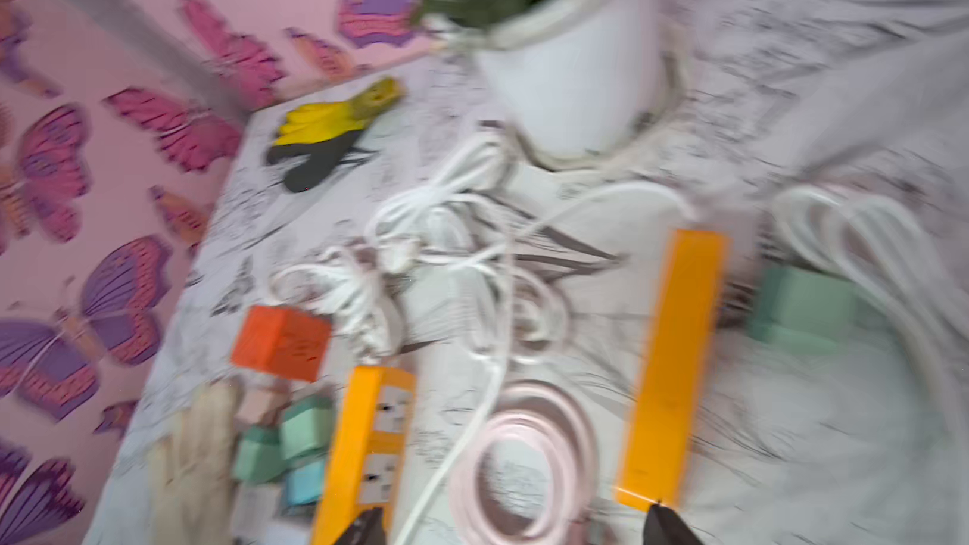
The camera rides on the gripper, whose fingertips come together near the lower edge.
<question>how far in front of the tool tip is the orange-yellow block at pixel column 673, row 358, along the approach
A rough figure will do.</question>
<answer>131 mm along the approach axis.</answer>
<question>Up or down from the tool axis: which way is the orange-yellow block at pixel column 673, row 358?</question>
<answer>It's down in the gripper's frame.</answer>
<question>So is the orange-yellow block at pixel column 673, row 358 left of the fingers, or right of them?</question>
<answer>Hmm, right.</answer>
